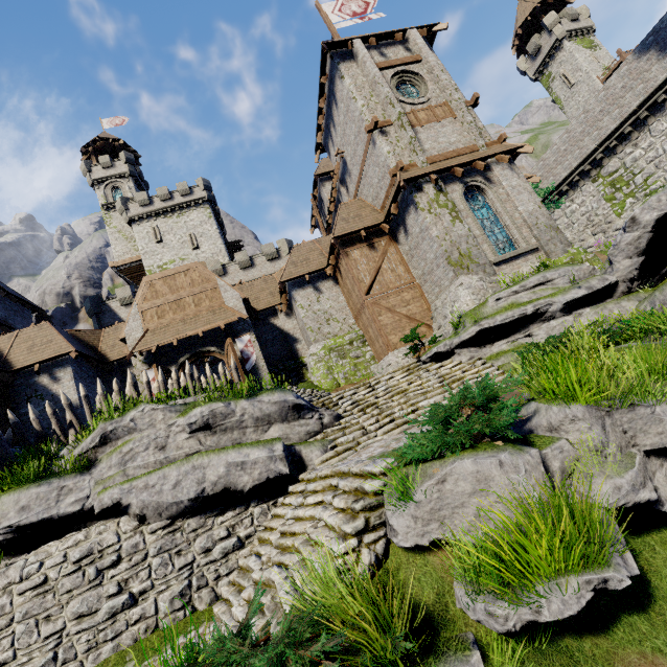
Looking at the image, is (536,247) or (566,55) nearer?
(536,247)

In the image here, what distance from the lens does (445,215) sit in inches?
587

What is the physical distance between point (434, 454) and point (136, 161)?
210 ft

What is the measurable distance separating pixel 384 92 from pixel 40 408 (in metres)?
23.0

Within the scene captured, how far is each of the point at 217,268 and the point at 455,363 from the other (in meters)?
28.9

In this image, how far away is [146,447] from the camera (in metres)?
9.26

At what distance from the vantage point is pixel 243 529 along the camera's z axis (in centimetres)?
890

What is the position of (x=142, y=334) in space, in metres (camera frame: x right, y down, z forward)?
(-10.30, 0.03, 18.08)

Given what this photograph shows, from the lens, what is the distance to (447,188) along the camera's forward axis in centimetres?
1566

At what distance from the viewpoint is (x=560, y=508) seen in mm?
3637

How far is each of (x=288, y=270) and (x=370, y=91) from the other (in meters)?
10.3

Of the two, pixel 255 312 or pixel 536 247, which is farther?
pixel 255 312

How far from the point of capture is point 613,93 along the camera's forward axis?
2023 cm

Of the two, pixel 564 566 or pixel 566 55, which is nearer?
pixel 564 566

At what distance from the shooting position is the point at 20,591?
7.42 metres

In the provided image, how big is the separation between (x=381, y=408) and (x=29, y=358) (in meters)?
18.0

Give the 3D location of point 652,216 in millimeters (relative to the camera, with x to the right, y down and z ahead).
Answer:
(10163, -3706, 10637)

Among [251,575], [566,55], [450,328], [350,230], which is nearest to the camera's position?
[251,575]

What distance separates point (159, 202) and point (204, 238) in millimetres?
7595

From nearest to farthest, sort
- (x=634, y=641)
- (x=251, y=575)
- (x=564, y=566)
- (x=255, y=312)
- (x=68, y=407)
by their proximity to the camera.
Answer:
1. (x=564, y=566)
2. (x=634, y=641)
3. (x=251, y=575)
4. (x=68, y=407)
5. (x=255, y=312)

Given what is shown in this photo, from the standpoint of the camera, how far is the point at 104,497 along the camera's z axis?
835cm

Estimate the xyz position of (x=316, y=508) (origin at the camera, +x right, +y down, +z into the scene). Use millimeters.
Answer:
(-364, 3724, 7113)

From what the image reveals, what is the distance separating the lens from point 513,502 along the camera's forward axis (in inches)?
152
